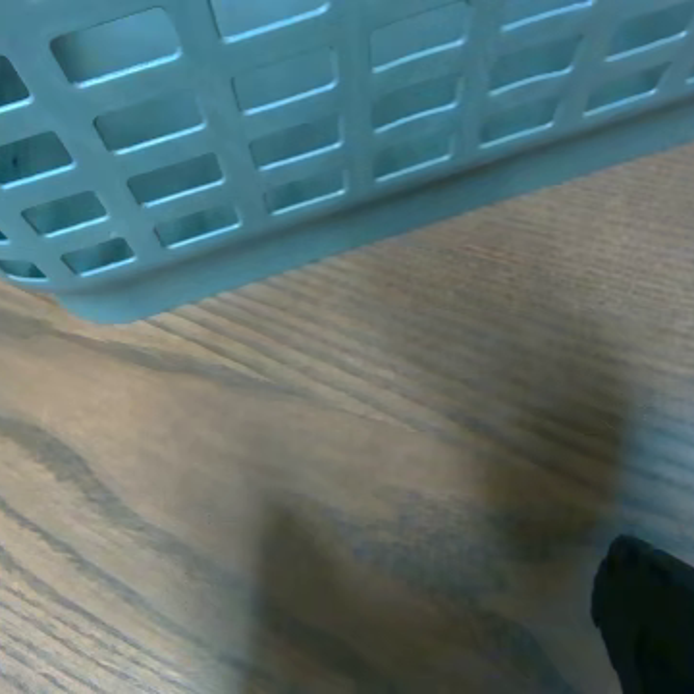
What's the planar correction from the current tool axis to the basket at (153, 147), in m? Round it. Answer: Shift it 0.03 metres to the left and 0.05 metres up.
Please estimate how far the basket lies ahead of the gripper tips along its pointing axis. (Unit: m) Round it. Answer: 0.10 metres.
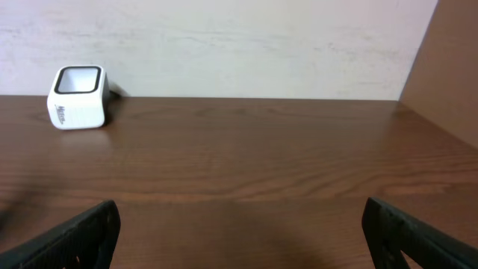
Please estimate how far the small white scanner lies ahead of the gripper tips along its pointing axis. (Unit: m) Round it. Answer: 0.33 metres.
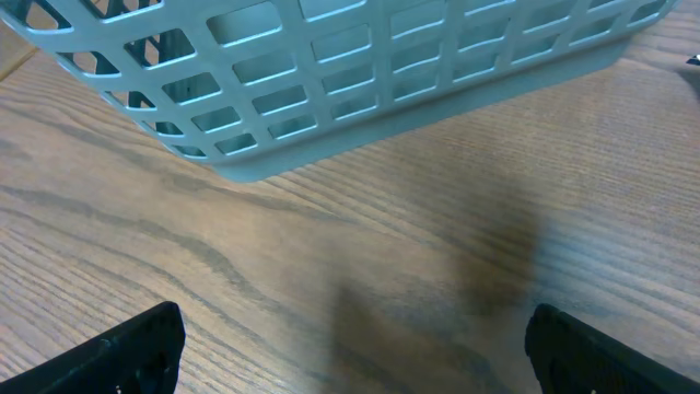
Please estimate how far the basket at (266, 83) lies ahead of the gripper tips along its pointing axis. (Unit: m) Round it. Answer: 0.10 metres.
